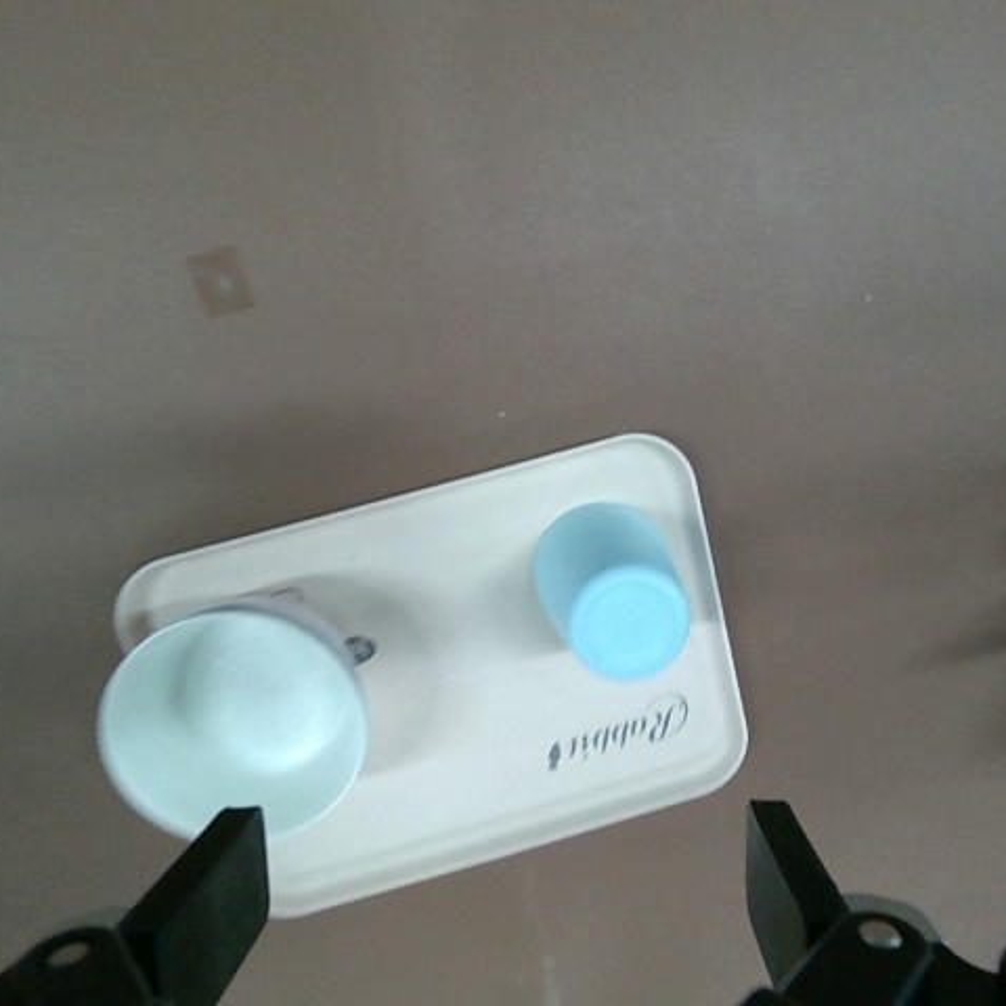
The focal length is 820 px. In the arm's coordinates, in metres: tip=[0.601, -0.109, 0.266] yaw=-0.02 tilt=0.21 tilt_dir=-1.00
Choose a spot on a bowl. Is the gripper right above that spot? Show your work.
Bowl: pixel (231, 724)
Spot straight below the gripper: (480, 499)
Error right in the picture ≈ -0.135 m
Error up in the picture ≈ -0.109 m
Picture right, in the arm's axes = (cos(yaw), sin(yaw)) = (cos(-0.02), sin(-0.02)) = (1.000, -0.020)
Picture up, in the arm's axes = (-sin(yaw), cos(yaw)) = (0.020, 1.000)
Move = error right · picture right + error up · picture up = -0.135 · (1.000, -0.020) + (-0.109) · (0.020, 1.000) = (-0.137, -0.106) m
New position = tip + move = (0.601, -0.109) + (-0.137, -0.106) = (0.464, -0.215) m
Distance to move = √((-0.137)² + (-0.106)²) = 0.173 m
Lined up (within 0.02 m)? 0.173 ≥ 0.02, so no
